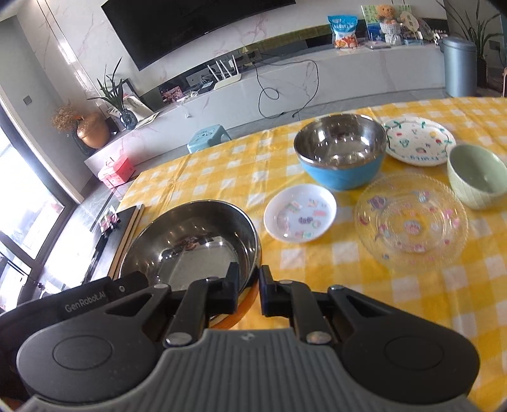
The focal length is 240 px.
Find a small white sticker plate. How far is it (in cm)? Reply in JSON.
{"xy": [301, 213], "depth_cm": 30.9}
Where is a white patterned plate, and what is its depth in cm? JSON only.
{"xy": [418, 141], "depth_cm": 30.3}
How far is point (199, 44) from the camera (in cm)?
131.2
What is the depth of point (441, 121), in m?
0.32
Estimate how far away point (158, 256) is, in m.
0.18
